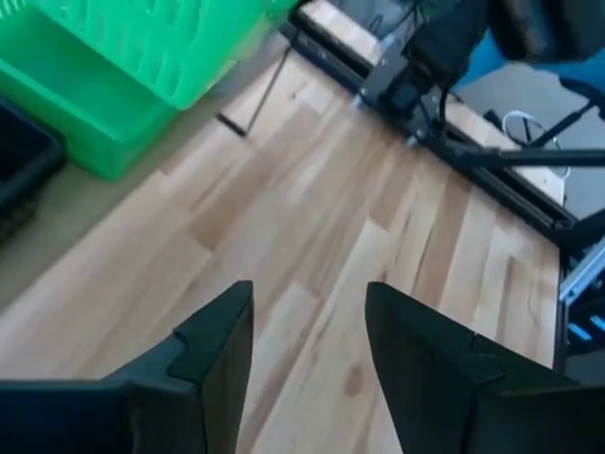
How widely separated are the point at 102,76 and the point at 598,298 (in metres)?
0.827

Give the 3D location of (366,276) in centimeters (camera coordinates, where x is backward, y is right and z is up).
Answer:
(-49.7, 7.6, -6.0)

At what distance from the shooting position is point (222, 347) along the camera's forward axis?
68mm

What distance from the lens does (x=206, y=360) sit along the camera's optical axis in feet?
0.208

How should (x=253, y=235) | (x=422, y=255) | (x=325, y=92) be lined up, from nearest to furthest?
(x=253, y=235), (x=422, y=255), (x=325, y=92)

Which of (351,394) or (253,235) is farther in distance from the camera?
(253,235)

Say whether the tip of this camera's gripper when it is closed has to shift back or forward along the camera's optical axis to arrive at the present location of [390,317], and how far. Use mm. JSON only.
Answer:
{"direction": "back", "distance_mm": 21}

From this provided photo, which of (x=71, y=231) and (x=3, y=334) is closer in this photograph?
(x=71, y=231)

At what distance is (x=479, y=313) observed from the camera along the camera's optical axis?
0.549m

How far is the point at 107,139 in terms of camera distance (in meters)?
0.203

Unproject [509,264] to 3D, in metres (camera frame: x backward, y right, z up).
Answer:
(-0.624, 0.309, -0.056)

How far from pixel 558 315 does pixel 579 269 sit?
0.089 metres

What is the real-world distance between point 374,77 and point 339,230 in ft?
0.952

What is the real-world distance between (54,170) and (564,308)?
693mm

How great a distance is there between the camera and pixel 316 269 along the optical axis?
47.2 centimetres

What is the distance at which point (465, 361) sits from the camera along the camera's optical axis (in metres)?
0.066

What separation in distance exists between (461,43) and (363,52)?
0.191m

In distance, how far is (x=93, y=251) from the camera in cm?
37.4

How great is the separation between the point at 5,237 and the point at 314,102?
19.04 inches

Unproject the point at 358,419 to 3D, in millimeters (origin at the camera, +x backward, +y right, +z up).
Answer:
(-409, 56, -193)

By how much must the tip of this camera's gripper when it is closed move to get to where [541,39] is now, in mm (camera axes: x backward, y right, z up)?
(-57, 91, 95)

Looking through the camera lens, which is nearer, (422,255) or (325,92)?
(422,255)

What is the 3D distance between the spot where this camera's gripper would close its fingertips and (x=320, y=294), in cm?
35.3

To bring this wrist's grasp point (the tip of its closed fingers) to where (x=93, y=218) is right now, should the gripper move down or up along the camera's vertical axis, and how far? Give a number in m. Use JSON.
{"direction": "up", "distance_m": 0.025}

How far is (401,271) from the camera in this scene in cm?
52.5

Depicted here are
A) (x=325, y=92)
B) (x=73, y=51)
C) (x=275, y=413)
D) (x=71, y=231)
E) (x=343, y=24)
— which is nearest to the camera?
(x=71, y=231)

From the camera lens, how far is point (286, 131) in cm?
55.6
